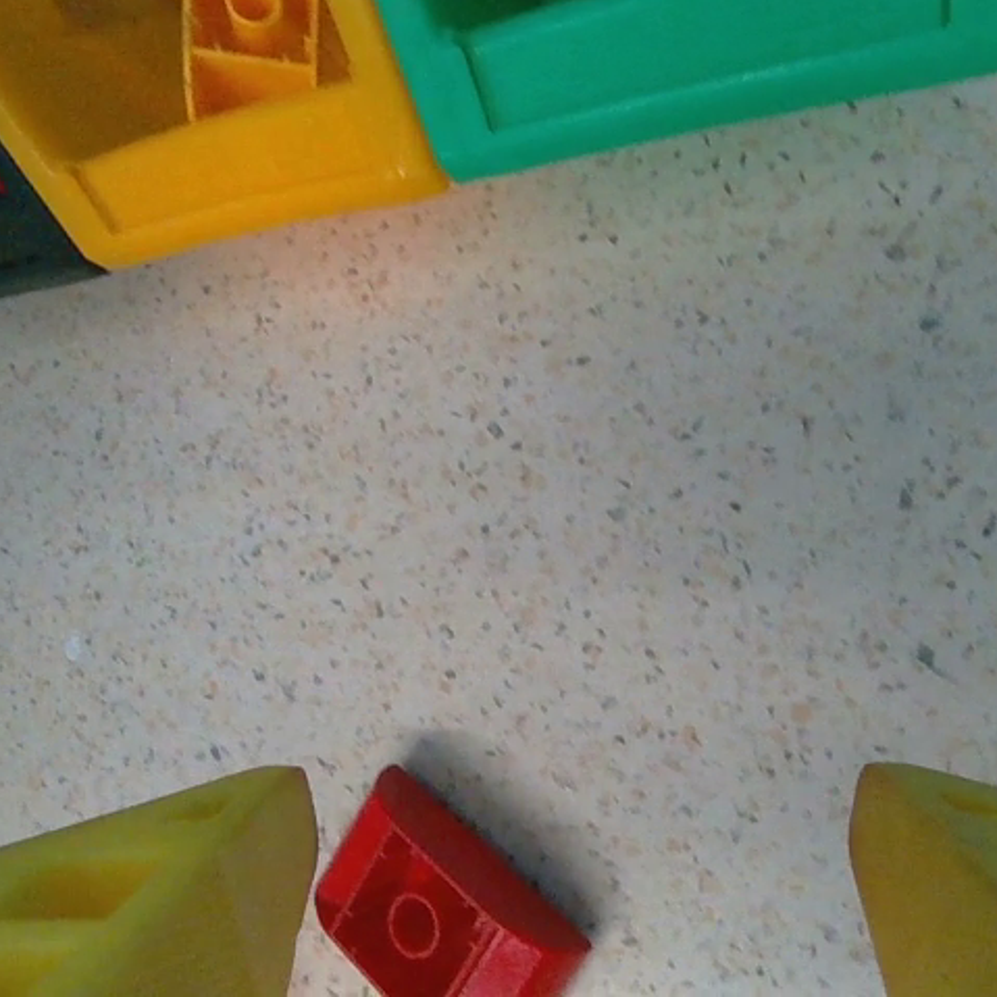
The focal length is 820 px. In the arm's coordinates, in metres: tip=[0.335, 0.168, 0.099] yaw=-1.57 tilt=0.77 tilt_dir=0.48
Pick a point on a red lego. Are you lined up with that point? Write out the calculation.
Red lego: pixel (421, 902)
Going straight down, the gripper lands at: (750, 745)
Offset right in the picture ≈ -0.069 m
Offset up in the picture ≈ -0.033 m
Picture right, in the arm's axes = (cos(yaw), sin(yaw)) = (cos(-1.57), sin(-1.57)) = (0.001, -1.000)
Picture up, in the arm's axes = (-sin(yaw), cos(yaw)) = (1.000, 0.001)
Move = offset right × picture right + offset up × picture up = -0.069 × (0.001, -1.000) + (-0.033) × (1.000, 0.001) = (-0.033, 0.069) m
Goal = tip + move = (0.335, 0.168) + (-0.033, 0.069) = (0.302, 0.237) m
Length of the move = √((-0.033)² + 0.069²) = 0.076 m
Lined up (within 0.02 m)? 0.076 ≥ 0.02, so no
